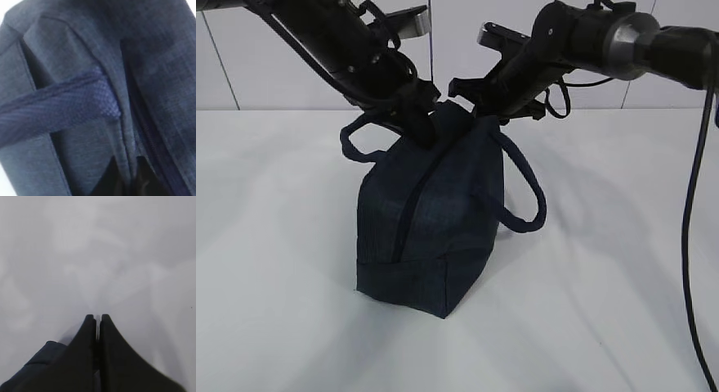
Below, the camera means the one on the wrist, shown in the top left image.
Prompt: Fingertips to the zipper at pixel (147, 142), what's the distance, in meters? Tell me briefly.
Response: My estimate: 0.026 meters.

